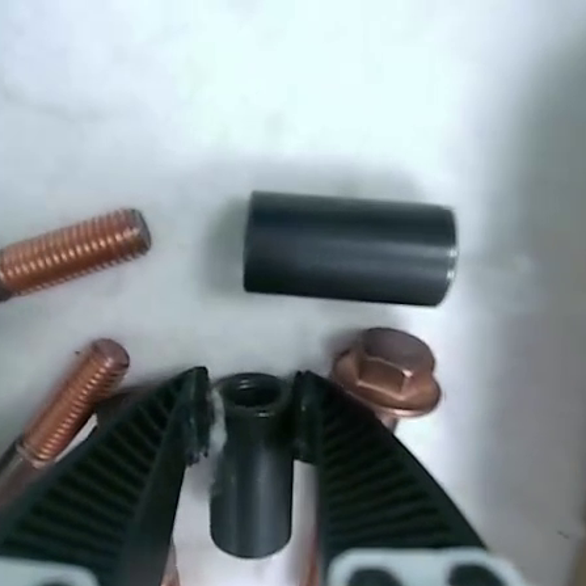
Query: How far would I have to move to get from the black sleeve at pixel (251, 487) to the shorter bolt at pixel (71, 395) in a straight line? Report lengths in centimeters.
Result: In the real scene, the black sleeve at pixel (251, 487) and the shorter bolt at pixel (71, 395) are separated by 4.3 centimeters, point to point.
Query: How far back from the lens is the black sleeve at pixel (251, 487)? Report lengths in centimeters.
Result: Relative to the camera, the black sleeve at pixel (251, 487) sits at a depth of 12.7 centimeters.
